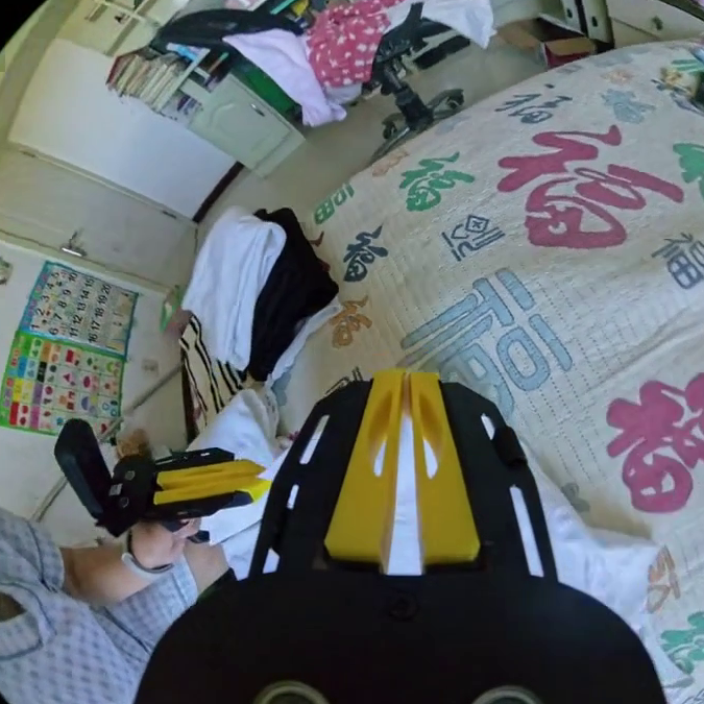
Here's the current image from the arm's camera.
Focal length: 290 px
<question>Which lies at a shorter distance from the camera: pixel (369, 321) or pixel (629, 585)?</question>
<answer>pixel (629, 585)</answer>
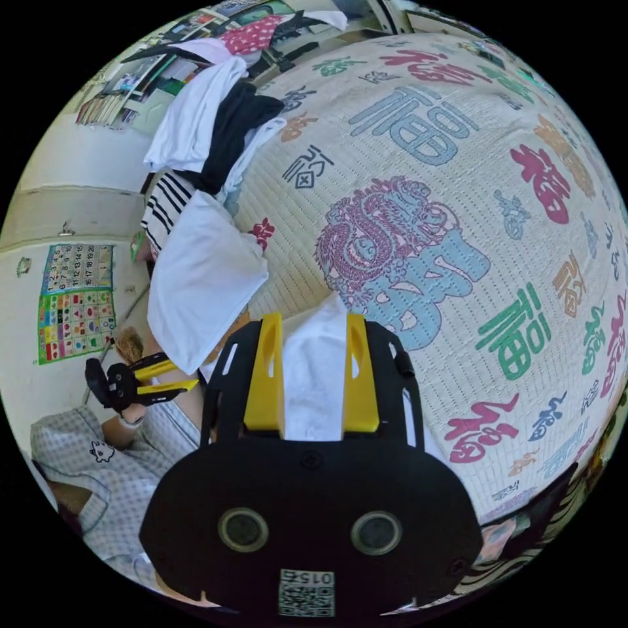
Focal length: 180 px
<question>Which lies at a shorter distance from the camera: pixel (326, 167) or pixel (173, 206)?</question>
<answer>pixel (326, 167)</answer>
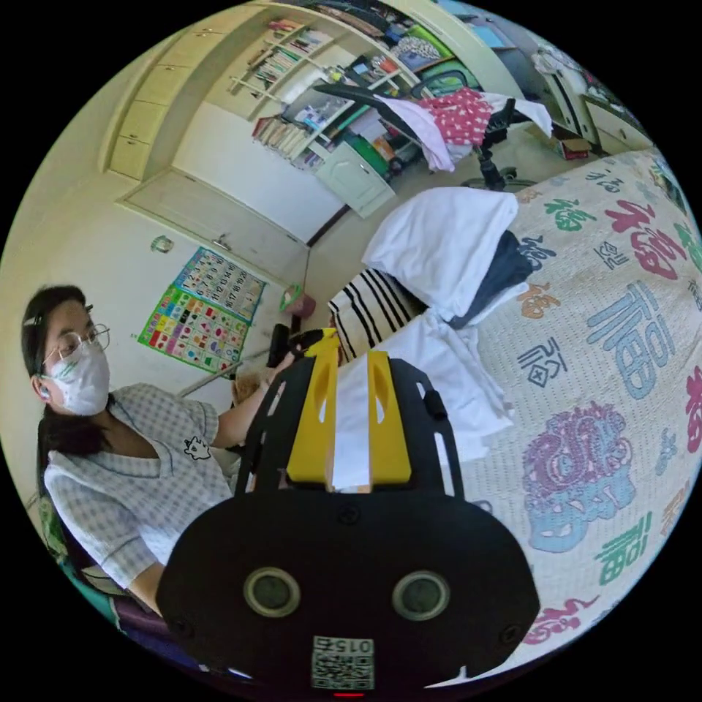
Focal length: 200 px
<question>Which lies at a shorter distance from the camera: pixel (395, 449) or pixel (401, 273)?</question>
<answer>pixel (395, 449)</answer>
